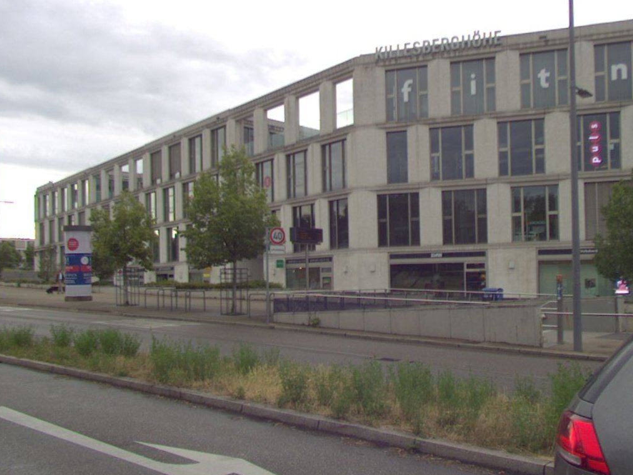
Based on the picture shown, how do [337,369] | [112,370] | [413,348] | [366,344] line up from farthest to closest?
[366,344] > [413,348] > [337,369] > [112,370]

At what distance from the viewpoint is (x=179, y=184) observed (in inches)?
2388

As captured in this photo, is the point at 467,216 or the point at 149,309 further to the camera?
the point at 467,216

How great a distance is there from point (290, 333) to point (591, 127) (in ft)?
85.7

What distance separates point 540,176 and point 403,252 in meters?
9.40

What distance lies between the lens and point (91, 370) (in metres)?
9.36

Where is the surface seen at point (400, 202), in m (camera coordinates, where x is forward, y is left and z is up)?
(41.20, -5.62, 2.27)

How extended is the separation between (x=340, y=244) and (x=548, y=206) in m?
13.7

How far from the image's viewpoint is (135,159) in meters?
68.9

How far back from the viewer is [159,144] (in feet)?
212

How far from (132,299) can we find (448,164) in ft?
81.8

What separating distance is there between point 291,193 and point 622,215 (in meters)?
26.2

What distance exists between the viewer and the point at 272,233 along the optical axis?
24.7 meters

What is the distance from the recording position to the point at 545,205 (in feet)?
135

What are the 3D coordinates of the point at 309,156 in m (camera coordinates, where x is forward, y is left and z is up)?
(44.89, 0.42, 5.61)

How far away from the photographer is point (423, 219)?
3930cm

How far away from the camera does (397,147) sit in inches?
1722

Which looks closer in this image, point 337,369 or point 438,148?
point 337,369

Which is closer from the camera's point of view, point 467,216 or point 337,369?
point 337,369

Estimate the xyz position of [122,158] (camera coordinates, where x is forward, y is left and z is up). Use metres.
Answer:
(71.91, 21.84, 8.65)

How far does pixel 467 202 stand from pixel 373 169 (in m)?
6.36

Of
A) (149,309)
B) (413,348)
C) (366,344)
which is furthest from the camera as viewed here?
(149,309)

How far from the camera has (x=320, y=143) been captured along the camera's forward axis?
4395 centimetres
